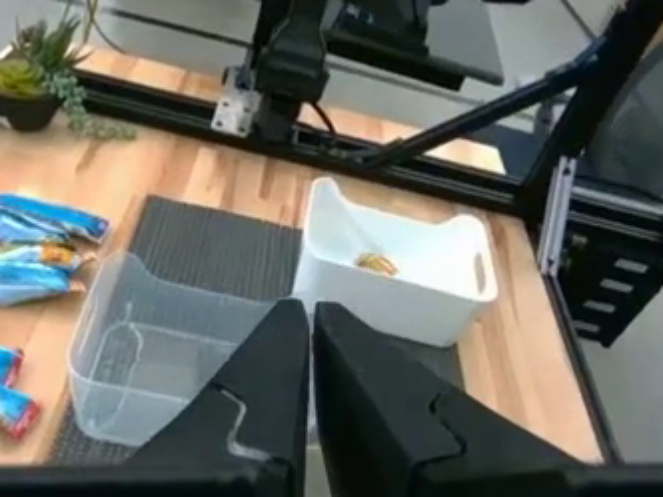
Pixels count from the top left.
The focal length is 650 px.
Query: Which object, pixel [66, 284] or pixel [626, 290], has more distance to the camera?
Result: pixel [626, 290]
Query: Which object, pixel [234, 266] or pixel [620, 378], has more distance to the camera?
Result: pixel [620, 378]
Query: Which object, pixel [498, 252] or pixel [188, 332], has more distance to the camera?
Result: pixel [498, 252]
